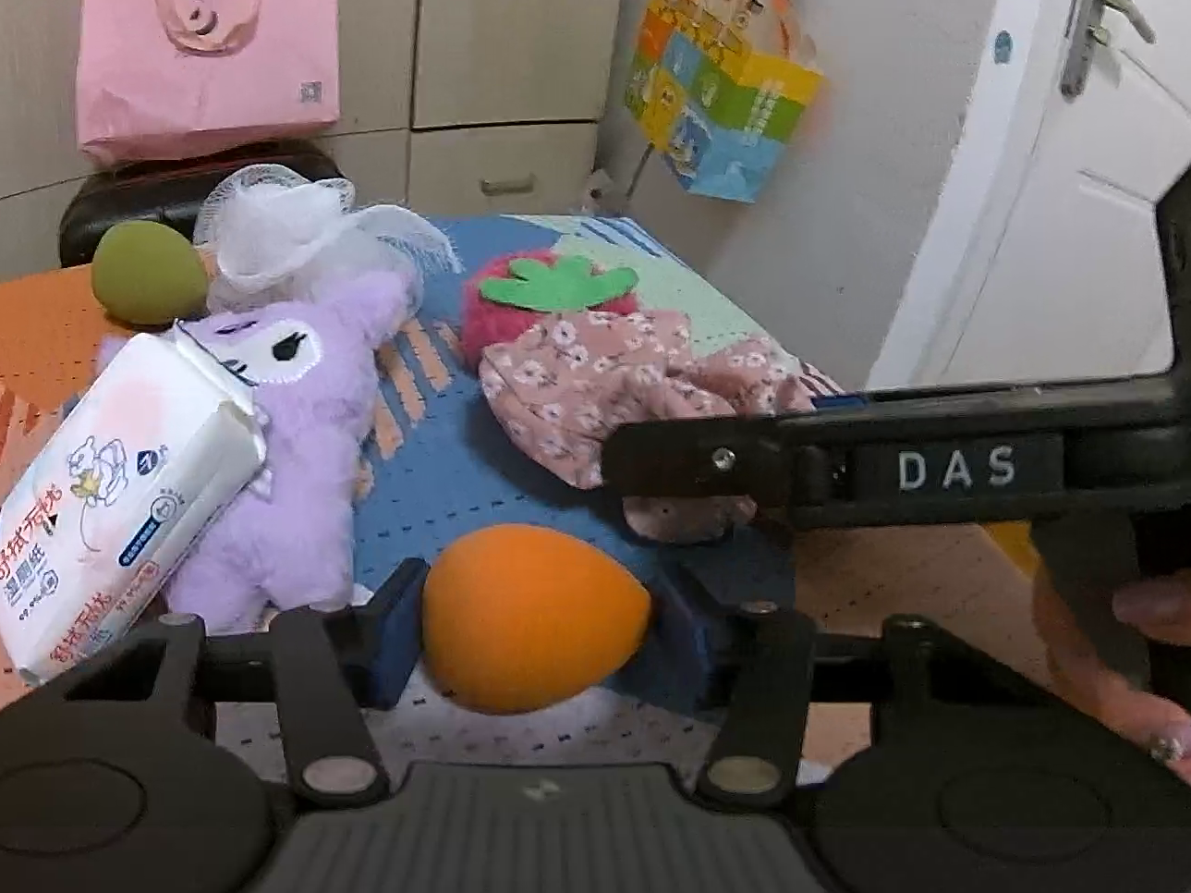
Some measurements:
Input: Against the green sponge at (147, 267), is the purple plush farther from or nearer to the camera? Reply farther or closer.
Output: closer
Input: If the orange egg-shaped sponge at (531, 613) stays put, which way does the green sponge at (147, 267) go to reach it, right or left?
Output: right
Input: Going by the picture alone, is the purple plush up or down from the green sponge at (147, 267)? One word.
Output: down
Input: The green sponge at (147, 267) is the target. Does the orange egg-shaped sponge at (531, 613) need to go farther from the camera or closer to it to reach it? Answer with one word.
Output: farther
Input: In the picture, would the purple plush be moved right or left to get to the orange egg-shaped sponge at (531, 613)?
Output: right
